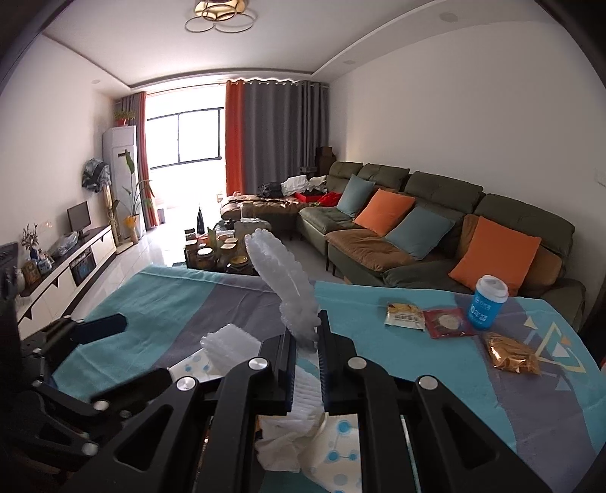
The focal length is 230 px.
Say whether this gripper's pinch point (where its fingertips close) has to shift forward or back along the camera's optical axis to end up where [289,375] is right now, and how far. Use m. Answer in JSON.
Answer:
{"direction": "back", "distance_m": 0.051}

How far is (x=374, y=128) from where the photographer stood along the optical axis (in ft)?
7.644

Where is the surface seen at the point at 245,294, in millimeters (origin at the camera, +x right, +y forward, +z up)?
(-97, 368, -50)

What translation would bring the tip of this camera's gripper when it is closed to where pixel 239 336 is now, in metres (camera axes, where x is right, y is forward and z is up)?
(-0.058, 0.058, -0.026)

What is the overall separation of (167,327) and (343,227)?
1658mm

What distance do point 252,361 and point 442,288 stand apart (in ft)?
3.873

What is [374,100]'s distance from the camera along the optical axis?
85.87 inches

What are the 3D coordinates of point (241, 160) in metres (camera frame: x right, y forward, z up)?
(-0.977, 3.245, 1.569)

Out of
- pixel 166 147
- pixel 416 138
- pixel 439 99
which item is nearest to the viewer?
pixel 439 99

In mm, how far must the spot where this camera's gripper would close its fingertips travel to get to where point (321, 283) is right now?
268

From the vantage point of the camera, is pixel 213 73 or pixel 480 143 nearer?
pixel 480 143

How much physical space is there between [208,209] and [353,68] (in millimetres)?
3350

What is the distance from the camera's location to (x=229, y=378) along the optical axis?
6.9cm

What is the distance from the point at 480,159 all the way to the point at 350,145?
203.7 centimetres

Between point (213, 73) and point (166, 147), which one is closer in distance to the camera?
point (213, 73)

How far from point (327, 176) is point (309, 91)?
164.5 centimetres

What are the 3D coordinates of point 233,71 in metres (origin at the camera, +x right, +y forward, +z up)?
(-1.038, 2.378, 2.742)

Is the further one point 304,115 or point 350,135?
point 304,115

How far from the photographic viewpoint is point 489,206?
107.5 centimetres

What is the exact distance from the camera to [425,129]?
162.2 cm

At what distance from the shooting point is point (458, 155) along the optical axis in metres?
1.362

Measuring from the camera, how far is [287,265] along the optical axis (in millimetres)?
112

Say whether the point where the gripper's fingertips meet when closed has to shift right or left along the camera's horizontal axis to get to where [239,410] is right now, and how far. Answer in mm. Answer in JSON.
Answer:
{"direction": "left", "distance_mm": 20}

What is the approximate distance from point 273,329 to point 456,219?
140.1cm

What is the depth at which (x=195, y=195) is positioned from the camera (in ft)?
12.551

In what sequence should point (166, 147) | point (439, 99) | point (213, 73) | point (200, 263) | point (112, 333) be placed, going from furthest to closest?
point (166, 147) → point (213, 73) → point (439, 99) → point (200, 263) → point (112, 333)

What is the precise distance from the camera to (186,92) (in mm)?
2678
